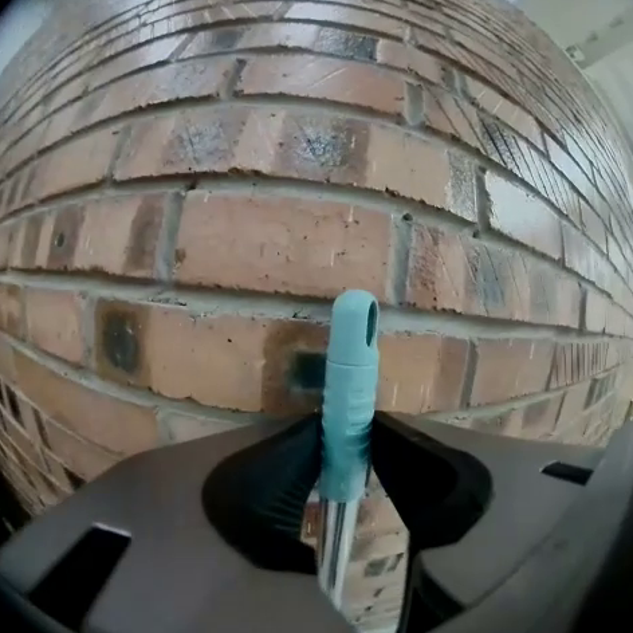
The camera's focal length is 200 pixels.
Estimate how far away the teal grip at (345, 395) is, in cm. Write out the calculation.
Physical size ≈ 2.4 cm
Edge pixels: (323, 394), (374, 398)
Size in pixels = √((374 − 323)² + (398 − 394)²) = 51 px
Distance = focal length × physical size / size in pixels = 200 × 2.4 / 51 = 9.4 cm
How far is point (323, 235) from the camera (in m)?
0.096
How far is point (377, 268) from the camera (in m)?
0.102
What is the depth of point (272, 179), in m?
0.088
